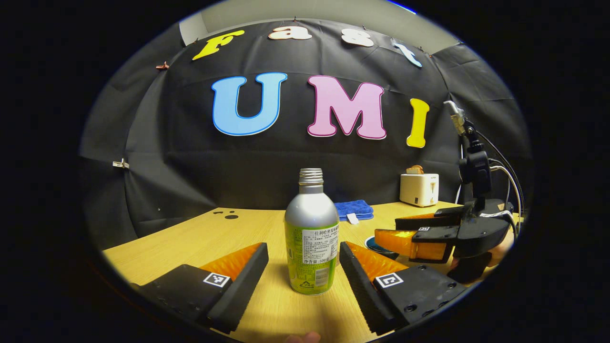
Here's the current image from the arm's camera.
Operator: Quick one: the bottle at (311, 238) or the spot at (333, 177), which is farther out from the camera?
Robot: the spot at (333, 177)
Operator: What's the distance to the spot at (256, 151) from the camera position? Roughly is fine.
Robot: 53 centimetres
Operator: Is the distance from the camera to the spot at (309, 268) greater than the distance to the spot at (358, 75)? Write 1 for yes and 0 for no.
Robot: 0
Operator: Depth estimate for the spot at (362, 144), please. Roughly is fine.
Robot: 57 centimetres
Operator: From this vantage point, how far off is the spot at (197, 99)? Roughly is fine.
Robot: 44 centimetres
Operator: How far is the spot at (395, 211) from me, looking through this camera? Roughly is fine.
Robot: 50 centimetres
